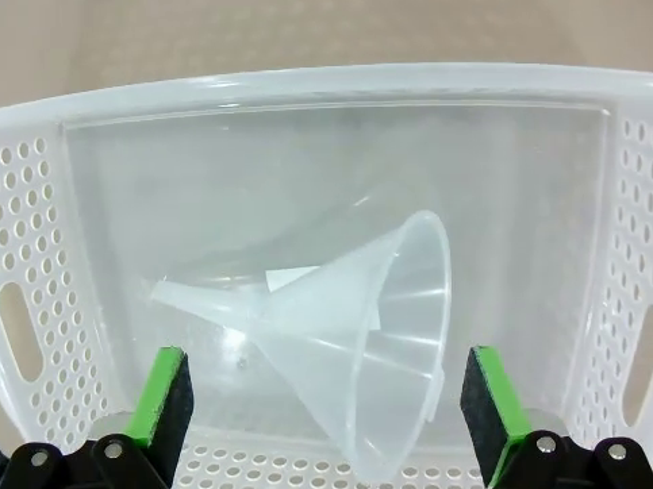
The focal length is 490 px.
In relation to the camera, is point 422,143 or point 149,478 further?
point 422,143

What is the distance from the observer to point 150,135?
0.720ft

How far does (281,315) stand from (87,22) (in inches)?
6.93

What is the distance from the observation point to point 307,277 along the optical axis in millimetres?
229

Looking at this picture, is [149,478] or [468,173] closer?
[149,478]

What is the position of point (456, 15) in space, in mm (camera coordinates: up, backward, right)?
(93, -180, 53)

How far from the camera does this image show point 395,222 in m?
0.215

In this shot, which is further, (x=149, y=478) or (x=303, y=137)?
(x=303, y=137)

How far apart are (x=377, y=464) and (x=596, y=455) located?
0.182 metres

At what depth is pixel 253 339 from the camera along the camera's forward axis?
246mm

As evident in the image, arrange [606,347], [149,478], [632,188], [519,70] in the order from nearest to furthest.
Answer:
[149,478] < [519,70] < [632,188] < [606,347]

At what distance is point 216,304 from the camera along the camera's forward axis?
244 mm

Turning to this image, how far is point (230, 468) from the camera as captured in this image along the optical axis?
0.847 ft

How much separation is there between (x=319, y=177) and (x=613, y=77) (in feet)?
0.427

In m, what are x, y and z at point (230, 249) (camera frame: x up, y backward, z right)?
(-0.002, -0.233, -0.046)

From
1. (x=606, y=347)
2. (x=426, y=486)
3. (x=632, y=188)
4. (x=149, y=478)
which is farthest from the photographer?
(x=426, y=486)

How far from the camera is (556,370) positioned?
229 mm

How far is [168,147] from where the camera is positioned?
0.220m

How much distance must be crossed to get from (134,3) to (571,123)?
8.03 inches

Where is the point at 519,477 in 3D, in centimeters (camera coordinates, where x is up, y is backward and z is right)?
(-4.5, -8.3, 3.8)

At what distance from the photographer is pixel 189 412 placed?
5.12 inches

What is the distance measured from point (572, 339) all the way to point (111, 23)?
0.900 feet

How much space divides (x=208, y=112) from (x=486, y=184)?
126 mm
